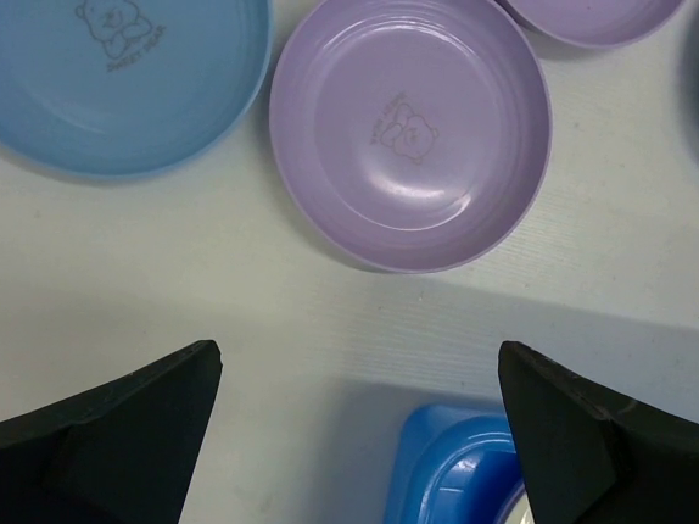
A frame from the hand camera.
Q1. Determine whether the small grey cartoon bear seen at <409, 134> is narrower than 0.7 inches.
A1. no

Q2. Where along the depth axis is the blue plate seen at <111, 88>, counting from the camera in inches? Leave out the unit.
A2. 11.7

Q3. Taking depth into account, what's the distance between the blue plate seen at <111, 88> and the small grey cartoon bear seen at <409, 134> in inches? Leave out the unit.
A3. 7.7

Q4. Tell me the distance from the viewpoint to the small grey cartoon bear seen at <409, 134>. Use inches. Leave out the unit.
A4. 13.5

